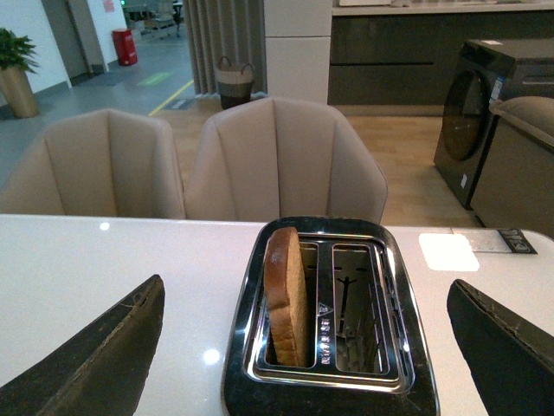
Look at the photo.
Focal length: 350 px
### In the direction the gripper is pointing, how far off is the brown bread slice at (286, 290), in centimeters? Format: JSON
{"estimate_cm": 12.8}

